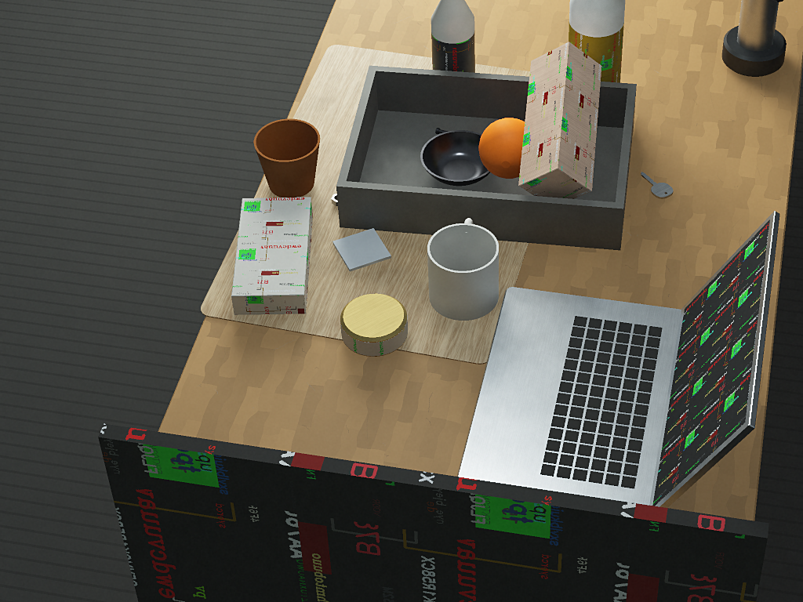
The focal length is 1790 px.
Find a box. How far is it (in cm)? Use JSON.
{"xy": [273, 256], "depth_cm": 234.1}
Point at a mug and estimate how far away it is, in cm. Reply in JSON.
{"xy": [463, 286], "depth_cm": 225.2}
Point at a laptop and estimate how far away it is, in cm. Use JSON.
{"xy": [623, 386], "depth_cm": 219.1}
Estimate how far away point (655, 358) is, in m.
2.222
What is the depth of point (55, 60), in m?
3.695
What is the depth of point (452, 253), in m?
2.330
